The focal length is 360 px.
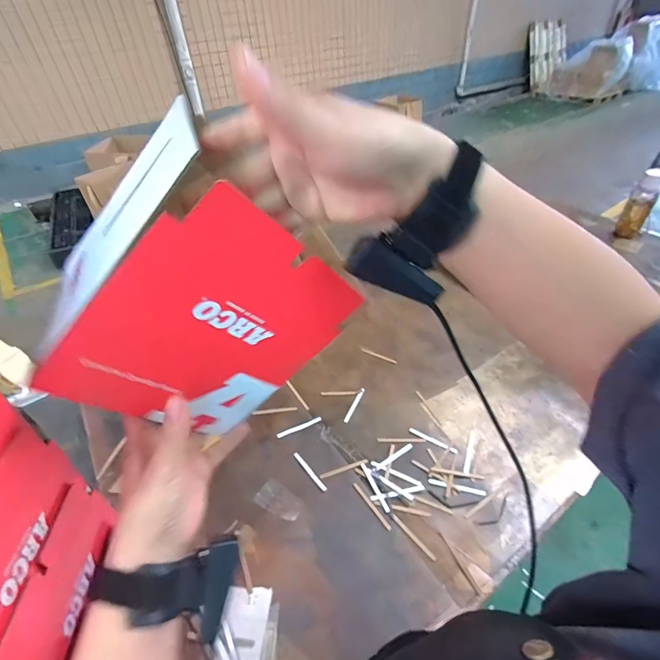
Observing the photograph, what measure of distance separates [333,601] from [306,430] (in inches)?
11.42

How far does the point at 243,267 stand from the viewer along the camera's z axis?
0.254m

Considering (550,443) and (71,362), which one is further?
(550,443)

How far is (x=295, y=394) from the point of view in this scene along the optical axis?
2.649ft

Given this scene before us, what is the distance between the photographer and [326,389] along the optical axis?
815 millimetres

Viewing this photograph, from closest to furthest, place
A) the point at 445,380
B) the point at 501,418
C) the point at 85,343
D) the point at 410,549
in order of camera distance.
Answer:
the point at 85,343
the point at 410,549
the point at 501,418
the point at 445,380

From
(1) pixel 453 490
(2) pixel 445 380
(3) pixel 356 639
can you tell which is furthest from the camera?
(2) pixel 445 380

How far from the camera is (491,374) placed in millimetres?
796

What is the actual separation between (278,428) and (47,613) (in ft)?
1.452

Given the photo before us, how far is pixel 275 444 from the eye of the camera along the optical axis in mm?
714

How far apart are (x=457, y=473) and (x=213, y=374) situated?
0.528 meters

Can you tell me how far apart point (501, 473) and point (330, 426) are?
1.073ft

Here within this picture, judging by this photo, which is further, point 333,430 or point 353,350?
point 353,350

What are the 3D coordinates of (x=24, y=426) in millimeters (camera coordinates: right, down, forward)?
(-265, 84, 311)

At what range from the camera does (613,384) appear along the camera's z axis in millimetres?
234

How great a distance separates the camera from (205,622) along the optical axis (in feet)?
0.904

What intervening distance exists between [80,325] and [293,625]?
51.1 centimetres

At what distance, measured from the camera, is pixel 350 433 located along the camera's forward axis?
2.380 ft

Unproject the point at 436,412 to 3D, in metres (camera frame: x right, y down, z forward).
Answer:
(0.224, 0.174, 0.756)

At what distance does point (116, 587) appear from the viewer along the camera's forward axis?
9.83 inches

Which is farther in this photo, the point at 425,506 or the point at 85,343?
the point at 425,506

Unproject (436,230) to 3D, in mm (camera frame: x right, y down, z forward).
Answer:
(67, -63, 224)

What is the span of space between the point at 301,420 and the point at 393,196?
1.975 feet
